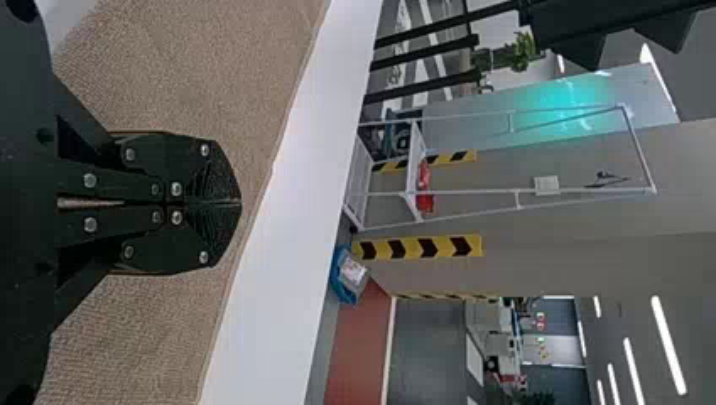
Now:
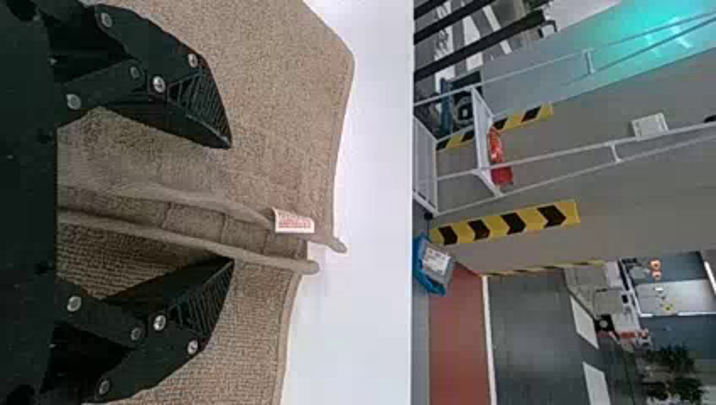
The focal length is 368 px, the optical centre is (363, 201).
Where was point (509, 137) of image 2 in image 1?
[436, 172]
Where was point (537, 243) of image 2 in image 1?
[445, 270]
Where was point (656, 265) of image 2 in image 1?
[540, 317]
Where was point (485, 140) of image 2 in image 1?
[416, 169]
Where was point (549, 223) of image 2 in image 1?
[457, 252]
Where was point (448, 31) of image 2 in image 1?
[401, 68]
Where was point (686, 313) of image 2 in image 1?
[558, 364]
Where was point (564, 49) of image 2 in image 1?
[493, 107]
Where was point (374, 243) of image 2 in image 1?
[317, 180]
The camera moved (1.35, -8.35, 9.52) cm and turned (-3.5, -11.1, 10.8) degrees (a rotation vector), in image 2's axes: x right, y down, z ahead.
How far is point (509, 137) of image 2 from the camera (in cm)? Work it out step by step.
In image 1: (436, 172)
Lens distortion: small
With the camera's turn undone = (436, 172) rotated by (3.5, 11.1, -10.8) degrees = (505, 126)
Shift in y = 126 - 137 = -11 px
Pixels from centre = 126 - 201 = -75 px
Depth = (focal length × move down - pixels from centre × move ahead) / shift = (368 × (-8.35) - (-75) × 9.52) / (-11) = (-3072.8 - (-714)) / (-11) = -2358.8 / (-11) = 214.4 cm
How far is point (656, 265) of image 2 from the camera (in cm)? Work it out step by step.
In image 1: (540, 317)
Lens distortion: small
With the camera's turn undone = (540, 317) rotated by (3.5, 11.1, -10.8) degrees = (654, 260)
Shift in y = 260 - 265 = -5 px, too small to triangulate
Depth by eye ≈ 1051.7 cm
